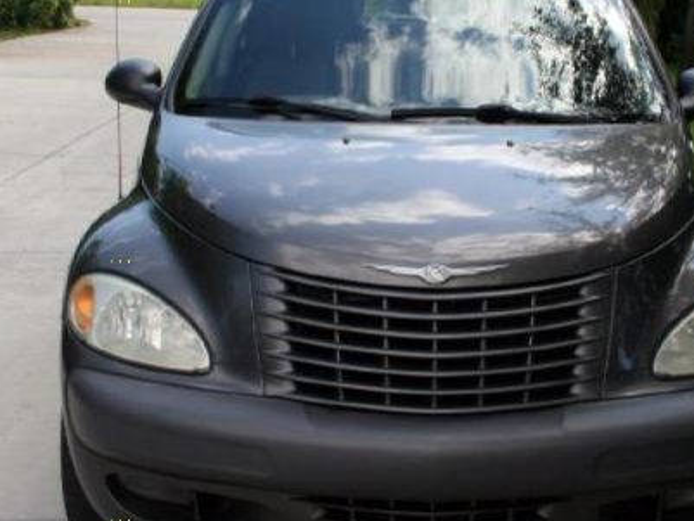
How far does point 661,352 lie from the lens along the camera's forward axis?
402 centimetres

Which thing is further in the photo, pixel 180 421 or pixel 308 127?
pixel 308 127

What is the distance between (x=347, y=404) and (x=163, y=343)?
0.53 meters

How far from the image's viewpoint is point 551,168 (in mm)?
4418

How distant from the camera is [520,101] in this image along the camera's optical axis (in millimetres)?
5029

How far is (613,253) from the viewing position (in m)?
4.06

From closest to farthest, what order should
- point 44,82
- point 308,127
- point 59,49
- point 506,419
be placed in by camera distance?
point 506,419 → point 308,127 → point 44,82 → point 59,49

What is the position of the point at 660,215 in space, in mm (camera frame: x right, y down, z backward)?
(884, -126, -4295)

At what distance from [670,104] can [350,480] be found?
2.13m

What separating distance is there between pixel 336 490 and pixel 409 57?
1878 mm

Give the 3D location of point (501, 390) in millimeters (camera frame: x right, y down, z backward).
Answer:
(390, 329, -3904)

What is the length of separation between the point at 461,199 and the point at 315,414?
2.40 feet

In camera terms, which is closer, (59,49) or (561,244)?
(561,244)

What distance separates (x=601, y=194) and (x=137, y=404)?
1.39m

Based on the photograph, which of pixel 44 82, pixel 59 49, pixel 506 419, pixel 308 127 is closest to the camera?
pixel 506 419

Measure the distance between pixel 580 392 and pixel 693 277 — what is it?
1.69 feet

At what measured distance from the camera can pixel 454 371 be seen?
153 inches

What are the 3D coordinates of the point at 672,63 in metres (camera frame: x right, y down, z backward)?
(5.36, -3.24, -24.93)

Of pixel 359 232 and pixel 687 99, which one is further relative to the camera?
pixel 687 99

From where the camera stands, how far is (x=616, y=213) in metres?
4.20

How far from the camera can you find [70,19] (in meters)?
29.6

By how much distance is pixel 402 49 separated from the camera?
5221 mm

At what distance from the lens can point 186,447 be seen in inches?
153
